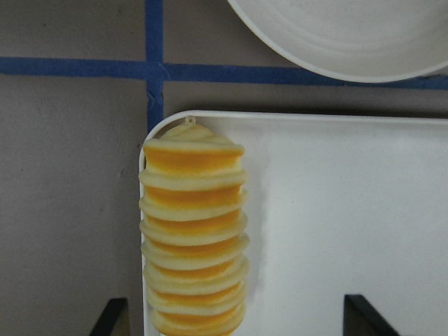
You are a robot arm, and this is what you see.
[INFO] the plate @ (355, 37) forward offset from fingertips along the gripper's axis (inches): 2.2
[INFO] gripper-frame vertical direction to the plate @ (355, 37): up
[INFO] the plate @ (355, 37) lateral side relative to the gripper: right
